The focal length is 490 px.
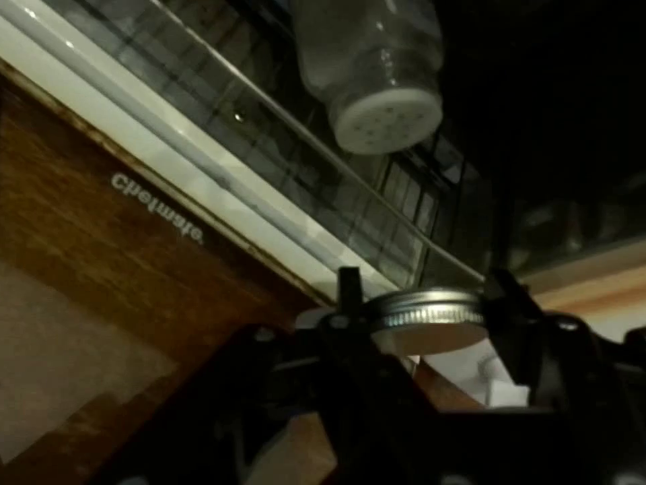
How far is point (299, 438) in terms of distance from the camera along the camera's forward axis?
216 mm

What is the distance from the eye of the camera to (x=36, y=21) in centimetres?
16.7

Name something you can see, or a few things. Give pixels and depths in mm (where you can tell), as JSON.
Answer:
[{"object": "glass shaker", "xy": [387, 121]}, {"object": "silver metal lid", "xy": [433, 316], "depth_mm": 152}]

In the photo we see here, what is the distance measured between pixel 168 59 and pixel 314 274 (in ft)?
0.36

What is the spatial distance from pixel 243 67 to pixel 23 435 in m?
0.17

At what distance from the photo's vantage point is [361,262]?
22.7 centimetres

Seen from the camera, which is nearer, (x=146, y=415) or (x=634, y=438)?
(x=634, y=438)

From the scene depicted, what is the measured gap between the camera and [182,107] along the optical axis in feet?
0.68

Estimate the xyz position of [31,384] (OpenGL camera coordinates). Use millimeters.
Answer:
(-95, -46, -162)

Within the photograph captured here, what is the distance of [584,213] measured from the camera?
0.20 meters

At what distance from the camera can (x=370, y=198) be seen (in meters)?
0.27

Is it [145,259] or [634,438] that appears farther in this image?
[145,259]

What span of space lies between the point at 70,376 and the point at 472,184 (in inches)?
8.60

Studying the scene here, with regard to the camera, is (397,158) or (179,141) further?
(397,158)

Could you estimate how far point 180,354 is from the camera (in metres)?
0.20

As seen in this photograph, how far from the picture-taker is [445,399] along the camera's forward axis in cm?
26.0

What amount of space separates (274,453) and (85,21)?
0.617 feet

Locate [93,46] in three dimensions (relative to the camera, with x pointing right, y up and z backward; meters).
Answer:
(-0.081, 0.069, -0.176)
